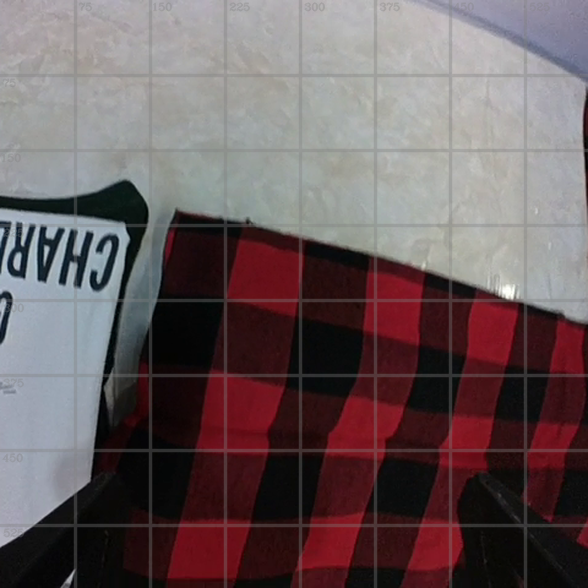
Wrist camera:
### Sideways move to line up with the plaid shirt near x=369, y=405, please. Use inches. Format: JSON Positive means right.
{"right_in": 1.7}

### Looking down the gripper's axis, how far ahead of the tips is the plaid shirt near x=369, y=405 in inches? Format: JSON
{"estimate_in": 4.7}

